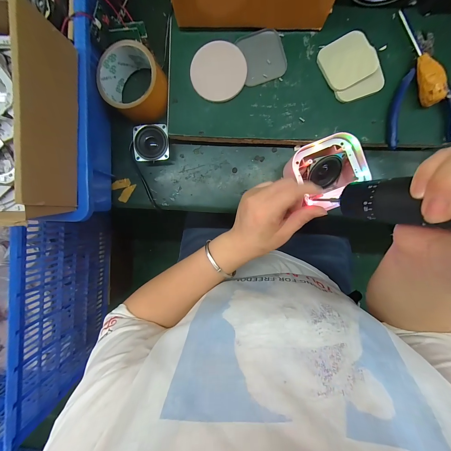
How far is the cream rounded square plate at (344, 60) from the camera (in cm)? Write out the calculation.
Endpoints: (323, 75), (373, 46)
Physical size ~ 7.9 cm
Size in pixels = sqrt((373 - 323)**2 + (75 - 46)**2) = 58 px
Focal length ~ 210 px
Depth = focal length * physical size / size in pixels = 210 * 7.9 / 58 = 28.6 cm
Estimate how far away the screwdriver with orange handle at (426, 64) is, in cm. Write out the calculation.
Endpoints: (402, 11), (426, 107)
Physical size ~ 13.2 cm
Size in pixels = sqrt((426 - 402)**2 + (107 - 11)**2) = 99 px
Depth = focal length * physical size / size in pixels = 210 * 13.2 / 99 = 28.0 cm
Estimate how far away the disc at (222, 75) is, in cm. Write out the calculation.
Endpoints: (218, 40), (218, 102)
Physical size ~ 8.7 cm
Size in pixels = 102 - 40 = 62 px
Depth = focal length * physical size / size in pixels = 210 * 8.7 / 62 = 29.5 cm
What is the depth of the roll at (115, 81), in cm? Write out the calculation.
Endpoints: (131, 39), (131, 120)
Physical size ~ 11.6 cm
Size in pixels = 120 - 39 = 81 px
Depth = focal length * physical size / size in pixels = 210 * 11.6 / 81 = 30.1 cm
